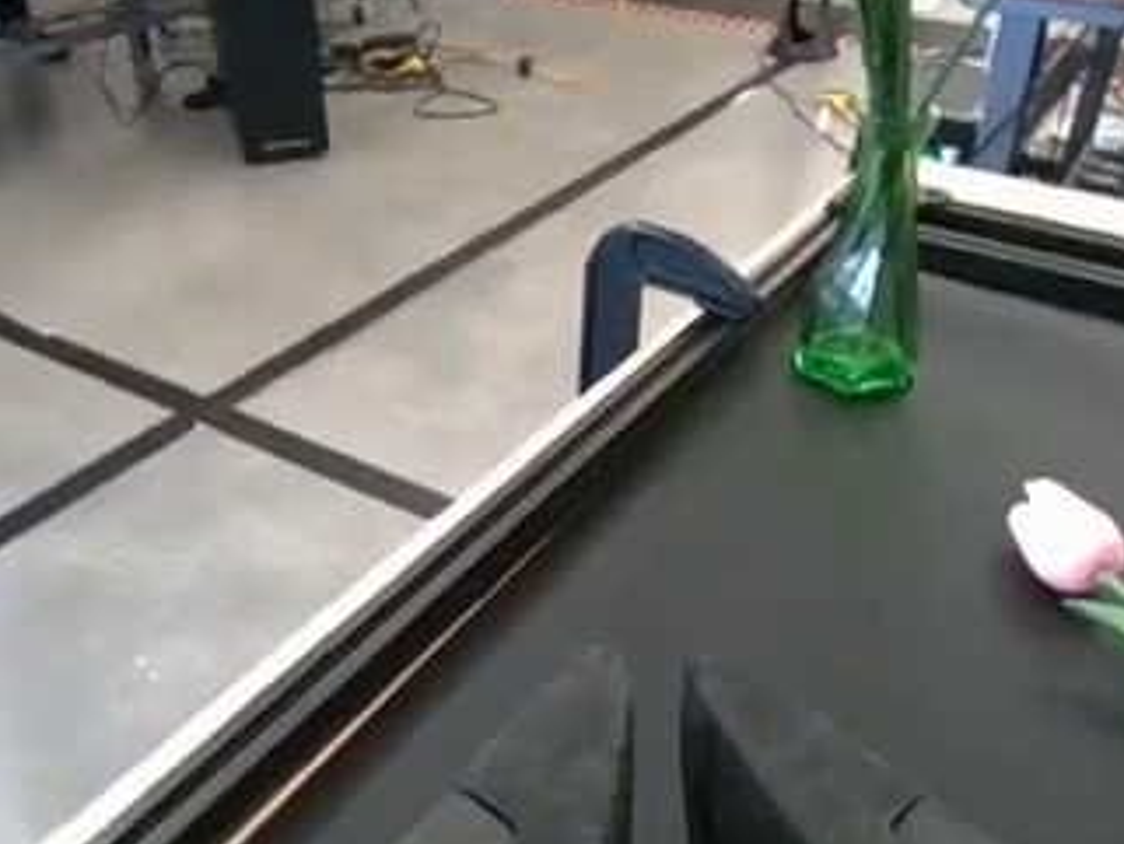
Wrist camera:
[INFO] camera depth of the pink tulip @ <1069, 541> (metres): 0.414
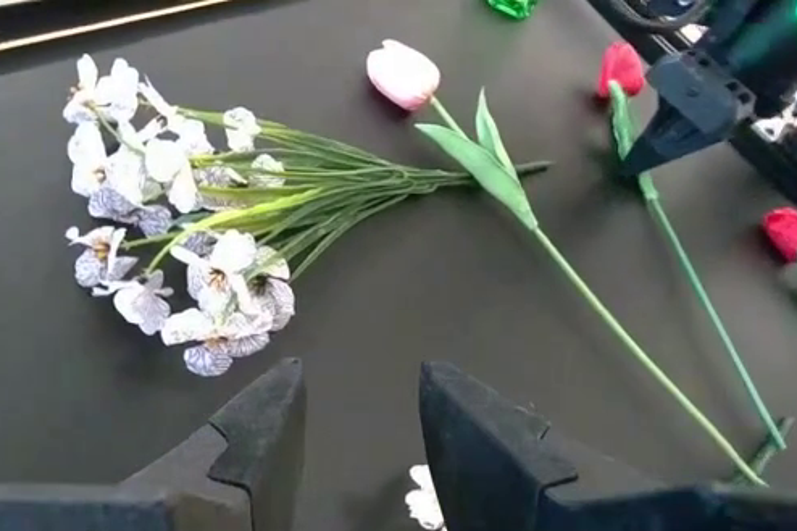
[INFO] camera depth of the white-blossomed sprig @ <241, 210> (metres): 0.214
